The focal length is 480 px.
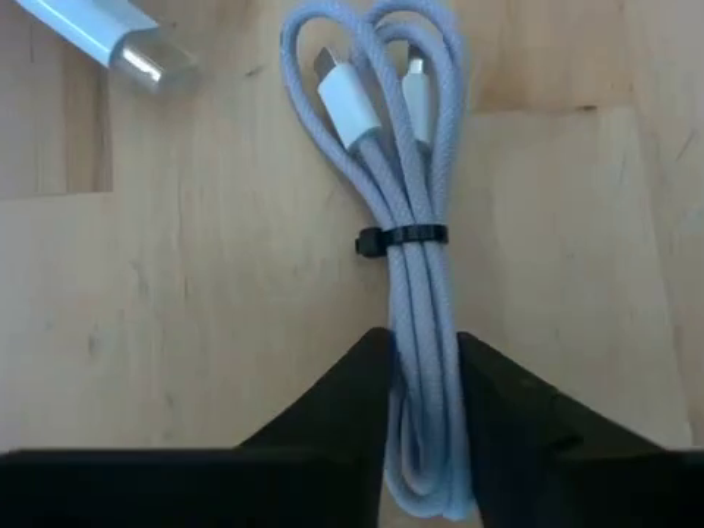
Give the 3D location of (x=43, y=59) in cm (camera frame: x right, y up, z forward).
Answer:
(-6.9, 4.6, 11.0)

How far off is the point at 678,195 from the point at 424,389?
3.27 inches

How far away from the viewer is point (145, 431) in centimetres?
10.1

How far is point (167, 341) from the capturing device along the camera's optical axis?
0.340 ft

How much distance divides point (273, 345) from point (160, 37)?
0.245 ft

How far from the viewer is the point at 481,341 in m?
0.097

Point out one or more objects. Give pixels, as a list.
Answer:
- black band (402, 238)

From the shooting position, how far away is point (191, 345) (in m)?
0.104

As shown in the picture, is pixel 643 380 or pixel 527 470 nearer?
pixel 527 470

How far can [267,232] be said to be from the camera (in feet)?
0.352

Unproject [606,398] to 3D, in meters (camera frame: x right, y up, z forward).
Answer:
(0.059, -0.031, 0.106)

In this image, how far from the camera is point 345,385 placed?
78 mm

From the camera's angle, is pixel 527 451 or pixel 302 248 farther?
pixel 302 248

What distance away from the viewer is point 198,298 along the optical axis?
0.105 meters

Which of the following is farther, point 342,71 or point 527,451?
point 342,71

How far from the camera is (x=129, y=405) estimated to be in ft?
0.333

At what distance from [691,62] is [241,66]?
11.3 centimetres

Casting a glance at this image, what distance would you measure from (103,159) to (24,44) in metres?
0.032
